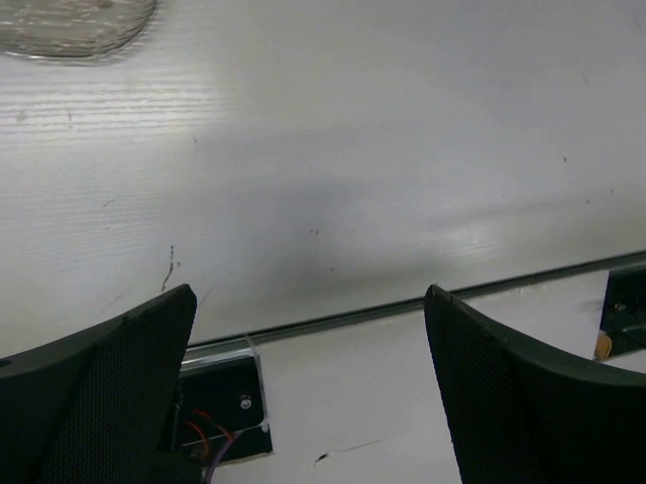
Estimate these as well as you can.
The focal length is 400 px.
Q1. How far away does the spot at pixel [261, 218] sit from the point where this was shot?
A1. 33.2 centimetres.

Q2. Estimate the distance between the camera and the spot at pixel [293, 291].
A2. 35.7 centimetres.

Q3. For the spot at pixel [221, 202] and the spot at pixel [293, 467], which is farther from the camera?
A3. The spot at pixel [293, 467].

Q4. Seen from the camera, which is farther off, the spot at pixel [163, 140] or the spot at pixel [395, 206]?
A4. The spot at pixel [395, 206].

Q5. Is it more than 14 centimetres from the camera to the spot at pixel [391, 44]? Write 1 for yes and 0 for no.
A5. 1

Q6. Give the 3D distance separating the spot at pixel [293, 467] and the spot at pixel [163, 140].
A6. 33.9 centimetres.

